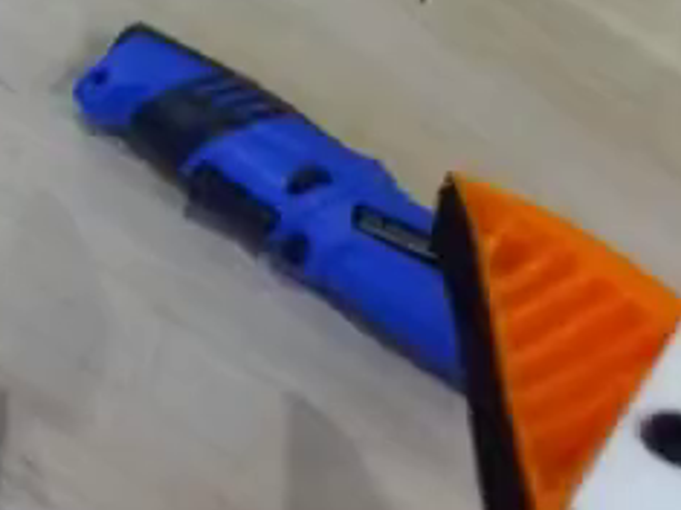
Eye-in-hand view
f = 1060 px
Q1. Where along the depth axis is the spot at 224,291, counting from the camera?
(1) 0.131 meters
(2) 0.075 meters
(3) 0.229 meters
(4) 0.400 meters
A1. (4) 0.400 meters

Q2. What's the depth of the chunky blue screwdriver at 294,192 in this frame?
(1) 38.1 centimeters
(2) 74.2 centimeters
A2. (1) 38.1 centimeters

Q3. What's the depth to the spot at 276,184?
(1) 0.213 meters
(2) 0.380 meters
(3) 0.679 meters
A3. (2) 0.380 meters

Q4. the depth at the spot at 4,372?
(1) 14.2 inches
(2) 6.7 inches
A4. (1) 14.2 inches

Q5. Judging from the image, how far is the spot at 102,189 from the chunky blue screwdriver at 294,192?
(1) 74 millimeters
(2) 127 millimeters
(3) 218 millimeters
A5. (1) 74 millimeters

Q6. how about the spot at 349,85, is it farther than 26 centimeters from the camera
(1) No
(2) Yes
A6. (2) Yes

